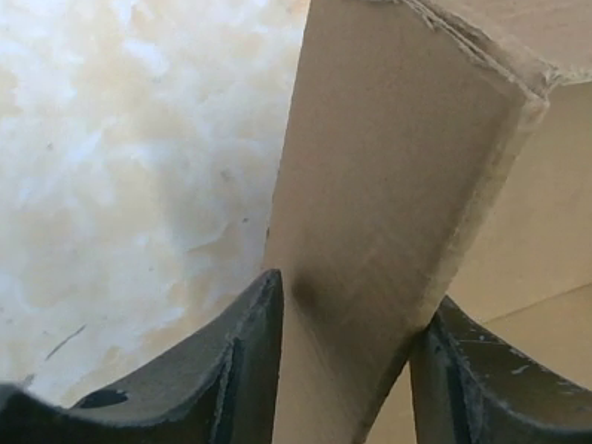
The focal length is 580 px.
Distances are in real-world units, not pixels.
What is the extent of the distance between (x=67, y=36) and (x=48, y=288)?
128 mm

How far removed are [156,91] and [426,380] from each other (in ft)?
0.778

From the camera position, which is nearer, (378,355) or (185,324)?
(378,355)

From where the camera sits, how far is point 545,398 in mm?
71

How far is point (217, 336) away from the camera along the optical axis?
104mm

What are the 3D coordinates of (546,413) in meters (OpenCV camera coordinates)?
(0.028, 0.022, 0.064)

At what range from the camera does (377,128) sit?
11.2 cm

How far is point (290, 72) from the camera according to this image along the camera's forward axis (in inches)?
13.26

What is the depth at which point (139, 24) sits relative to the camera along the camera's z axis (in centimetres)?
31.2

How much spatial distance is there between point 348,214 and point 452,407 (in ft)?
0.173

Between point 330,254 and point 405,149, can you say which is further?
point 330,254

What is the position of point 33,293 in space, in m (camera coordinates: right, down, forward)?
(-0.109, 0.030, 0.252)

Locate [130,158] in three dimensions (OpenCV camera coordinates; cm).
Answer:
(-7.9, -3.1, 28.6)

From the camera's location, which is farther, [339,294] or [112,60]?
[112,60]

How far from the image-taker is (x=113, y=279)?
264 millimetres

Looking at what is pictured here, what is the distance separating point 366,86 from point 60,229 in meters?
0.193

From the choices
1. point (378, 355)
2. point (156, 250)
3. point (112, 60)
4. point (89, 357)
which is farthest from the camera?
point (112, 60)

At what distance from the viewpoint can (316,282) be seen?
14.5 cm

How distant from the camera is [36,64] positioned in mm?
286

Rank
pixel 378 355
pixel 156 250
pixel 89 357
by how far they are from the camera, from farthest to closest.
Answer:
pixel 156 250 → pixel 89 357 → pixel 378 355

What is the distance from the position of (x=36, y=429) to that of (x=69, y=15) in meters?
0.301

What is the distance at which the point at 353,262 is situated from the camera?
127 millimetres
